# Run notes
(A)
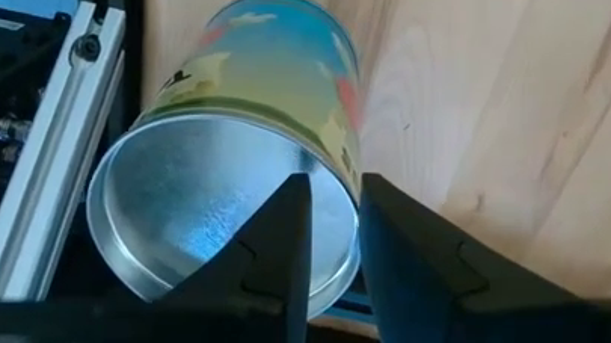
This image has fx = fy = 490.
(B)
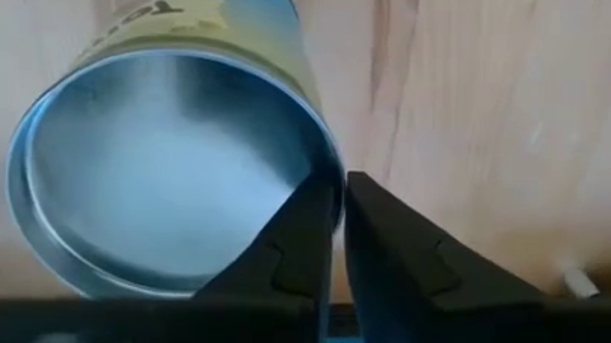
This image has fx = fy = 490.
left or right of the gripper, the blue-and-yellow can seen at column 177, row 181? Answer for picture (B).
Left
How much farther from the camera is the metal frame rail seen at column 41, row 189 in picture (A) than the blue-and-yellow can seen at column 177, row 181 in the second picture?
0.066 meters
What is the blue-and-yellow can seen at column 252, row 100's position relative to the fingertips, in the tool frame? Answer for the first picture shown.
Left by 0.021 meters / up by 0.019 meters / forward by 0.008 meters
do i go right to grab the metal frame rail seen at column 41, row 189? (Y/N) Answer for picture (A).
N
